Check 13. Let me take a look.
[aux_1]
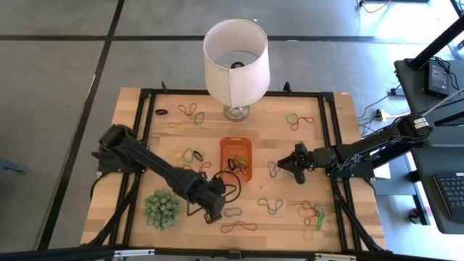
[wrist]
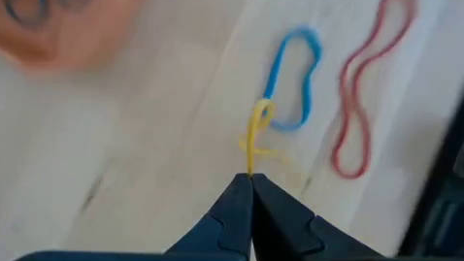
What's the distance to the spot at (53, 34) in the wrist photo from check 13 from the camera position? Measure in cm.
18.9
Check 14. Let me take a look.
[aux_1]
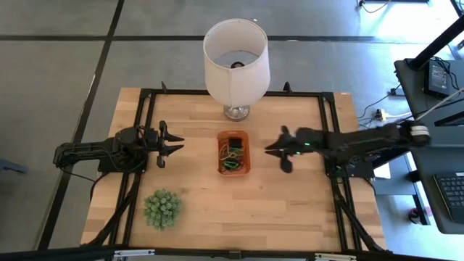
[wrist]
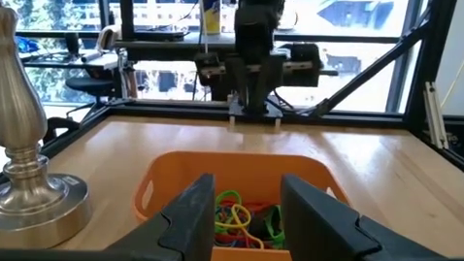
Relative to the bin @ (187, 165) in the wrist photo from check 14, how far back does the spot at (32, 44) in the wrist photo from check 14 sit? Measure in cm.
196.0
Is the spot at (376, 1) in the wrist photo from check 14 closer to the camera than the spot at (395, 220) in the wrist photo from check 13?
no
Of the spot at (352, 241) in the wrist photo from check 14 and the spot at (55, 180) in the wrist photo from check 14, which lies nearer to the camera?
spot at (352, 241) in the wrist photo from check 14
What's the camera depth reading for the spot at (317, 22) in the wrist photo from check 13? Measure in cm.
22.8
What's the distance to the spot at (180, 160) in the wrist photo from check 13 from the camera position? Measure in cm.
21.0
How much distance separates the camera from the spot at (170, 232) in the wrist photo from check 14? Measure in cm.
6.4
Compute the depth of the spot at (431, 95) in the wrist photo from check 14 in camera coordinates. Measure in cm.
66.8
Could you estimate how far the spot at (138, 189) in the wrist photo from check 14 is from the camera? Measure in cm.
30.5
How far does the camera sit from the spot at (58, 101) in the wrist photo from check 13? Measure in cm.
19.6
